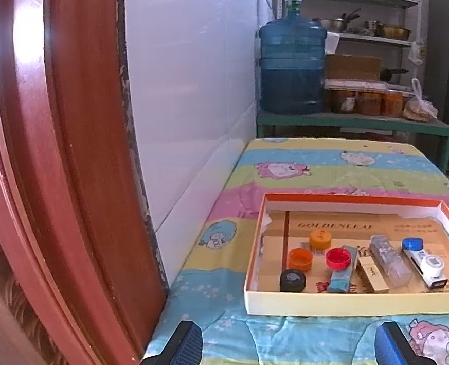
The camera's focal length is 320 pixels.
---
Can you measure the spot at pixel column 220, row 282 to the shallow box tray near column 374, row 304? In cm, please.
17.6 cm
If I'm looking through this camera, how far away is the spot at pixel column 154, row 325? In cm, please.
31.5 cm
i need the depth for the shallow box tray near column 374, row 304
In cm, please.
27.4 cm
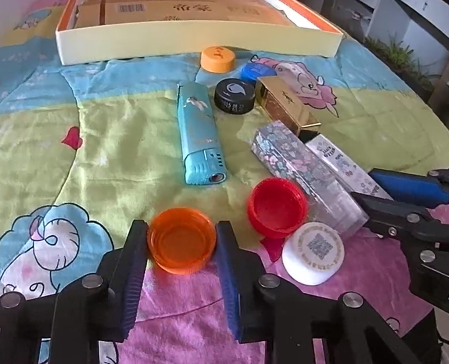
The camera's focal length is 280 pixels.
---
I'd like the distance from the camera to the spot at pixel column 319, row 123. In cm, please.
17.6 cm
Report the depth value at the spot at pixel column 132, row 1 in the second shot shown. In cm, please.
30.4 cm
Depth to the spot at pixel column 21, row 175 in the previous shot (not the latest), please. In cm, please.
22.1 cm
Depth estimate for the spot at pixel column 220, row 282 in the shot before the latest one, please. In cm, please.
35.8 cm
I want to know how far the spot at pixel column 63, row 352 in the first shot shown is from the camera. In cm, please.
32.5 cm
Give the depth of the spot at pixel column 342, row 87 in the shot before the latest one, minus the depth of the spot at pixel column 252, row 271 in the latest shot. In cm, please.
109.3 cm
